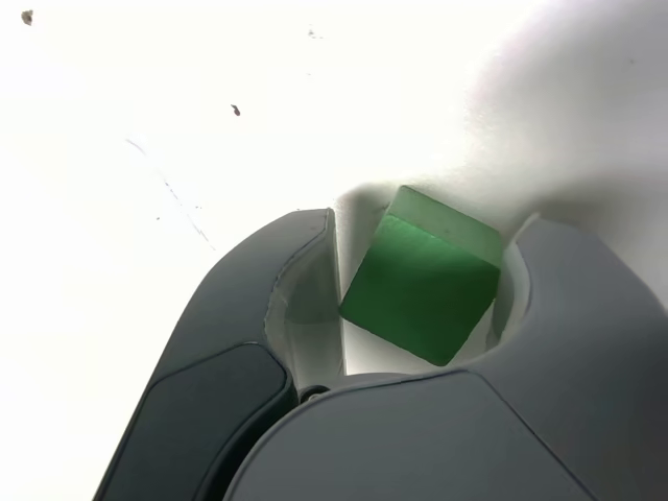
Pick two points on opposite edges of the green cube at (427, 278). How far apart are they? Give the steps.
Physical span ≈ 5.0 cm
Endpoints: (395, 344), (460, 213)
Span in the image = sqrt((460 - 395)^2 + (344 - 213)^2) = 146 px
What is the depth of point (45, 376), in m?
0.258
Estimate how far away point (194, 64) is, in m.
0.158
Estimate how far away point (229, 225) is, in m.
0.180
